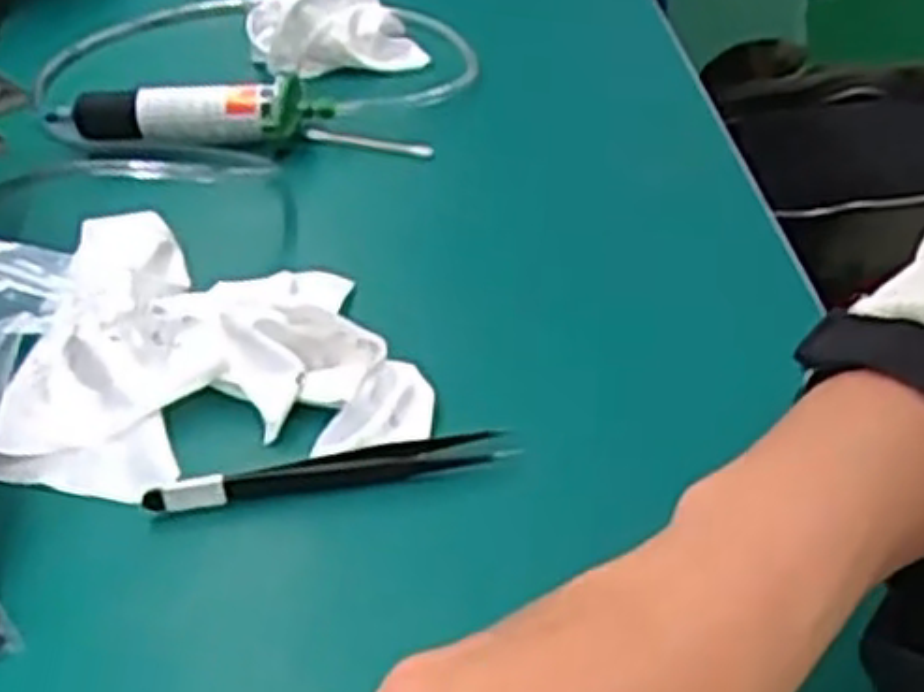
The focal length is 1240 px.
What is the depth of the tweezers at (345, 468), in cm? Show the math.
Edges: (142, 502), (505, 445)
True size parallel to the image plane: about 12.7 cm
Size in the image = sqrt((505 - 142)^2 + (502 - 445)^2) = 367 px
Distance = focal length * true size / size in the image = 1240 * 12.7 / 367 = 42.9 cm
